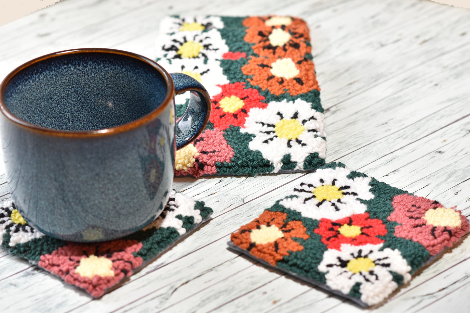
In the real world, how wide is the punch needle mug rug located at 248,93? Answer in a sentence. For the punch needle mug rug located at 248,93, the width is 12.1cm.
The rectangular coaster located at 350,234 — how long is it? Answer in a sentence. Measured end to end, the rectangular coaster located at 350,234 is approximately 13.4cm.
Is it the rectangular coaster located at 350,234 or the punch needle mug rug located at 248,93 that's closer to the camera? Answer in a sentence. The nearer to the camera, of the rectangular coaster located at 350,234 and the punch needle mug rug located at 248,93, is the rectangular coaster.
